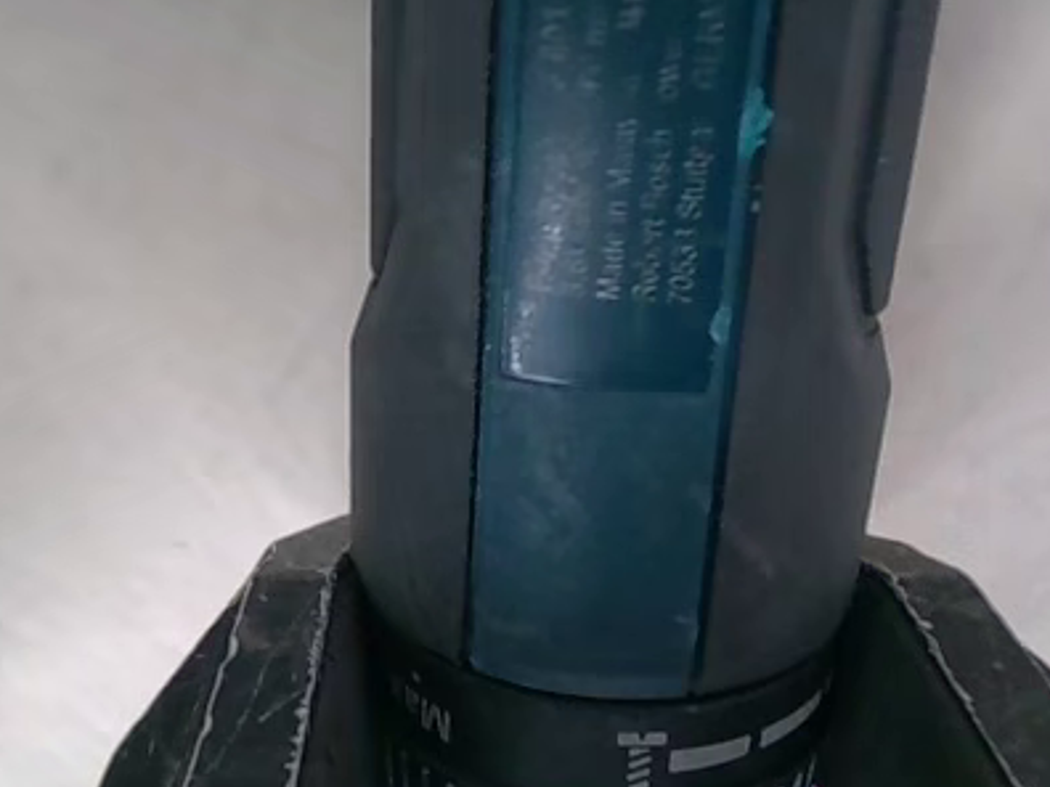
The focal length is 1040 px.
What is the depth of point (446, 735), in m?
0.074
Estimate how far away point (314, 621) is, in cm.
7.6
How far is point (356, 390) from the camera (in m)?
0.073
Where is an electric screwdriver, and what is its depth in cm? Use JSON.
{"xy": [656, 9], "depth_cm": 5.6}
